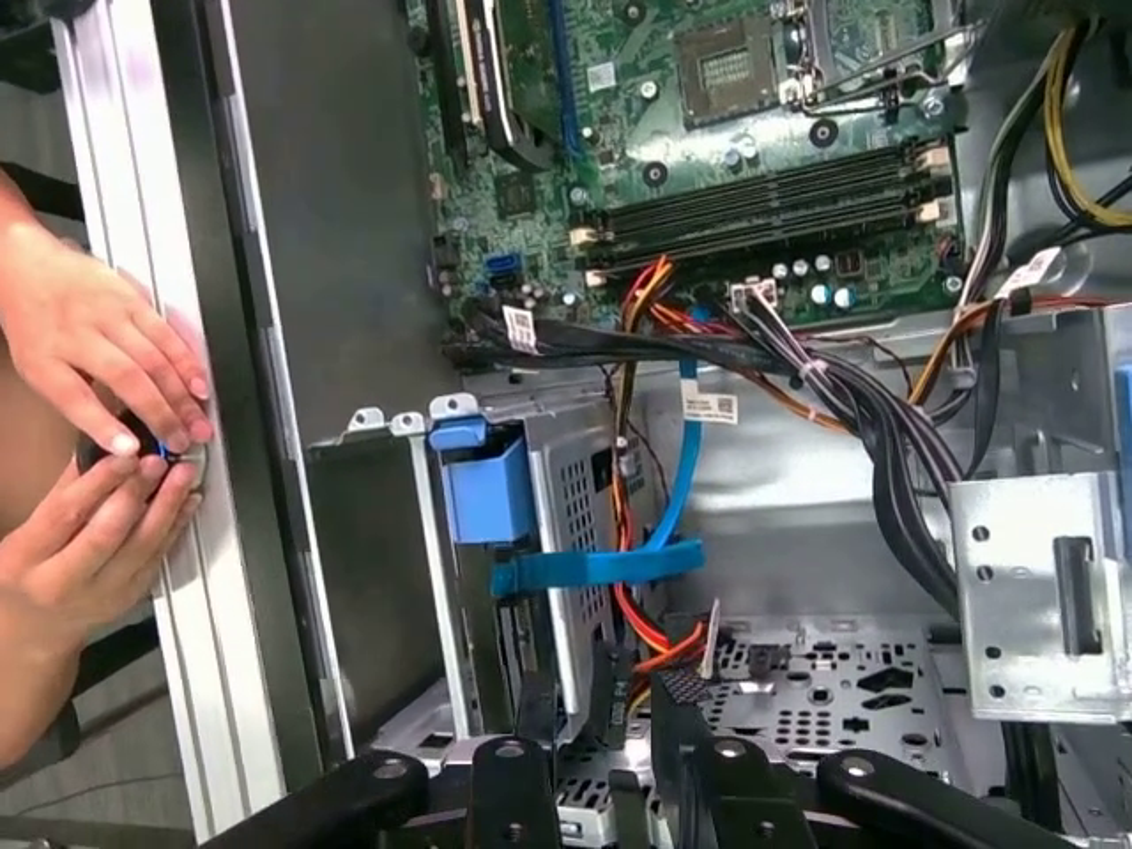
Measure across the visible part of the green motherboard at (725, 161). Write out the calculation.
Actual size ≈ 24.5 cm
Endpoints: (431, 163), (951, 160)
Size in pixels = sqrt((951 - 431)^2 + (163 - 160)^2) = 520 px
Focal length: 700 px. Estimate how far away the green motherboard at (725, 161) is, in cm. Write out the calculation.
Distance from the camera = focal length * actual size / size in pixels = 700 * 24.5 / 520 = 33.0 cm
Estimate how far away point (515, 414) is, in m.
0.228
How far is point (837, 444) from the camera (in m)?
0.330
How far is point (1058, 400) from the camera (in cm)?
19.1
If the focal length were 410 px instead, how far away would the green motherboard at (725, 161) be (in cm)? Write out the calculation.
Distance from the camera = focal length * actual size / size in pixels = 410 * 24.5 / 520 = 19.3 cm
